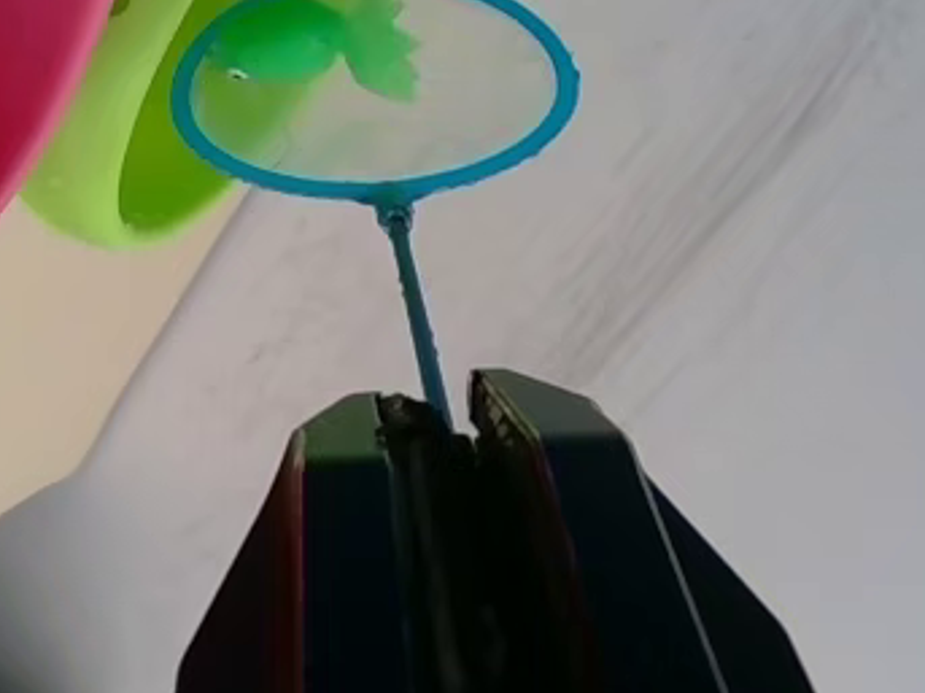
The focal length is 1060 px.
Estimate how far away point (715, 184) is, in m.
0.610
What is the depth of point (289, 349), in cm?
69.7
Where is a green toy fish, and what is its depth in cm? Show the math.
Pixel: (287, 39)
Edges: (228, 25), (410, 51)
Size in the image = √((410 − 228)² + (51 − 25)²) = 184 px
Real size ≈ 3.3 cm
Depth = focal length × real size / size in the image = 1060 × 3.3 / 184 = 19.0 cm
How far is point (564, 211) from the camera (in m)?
0.636
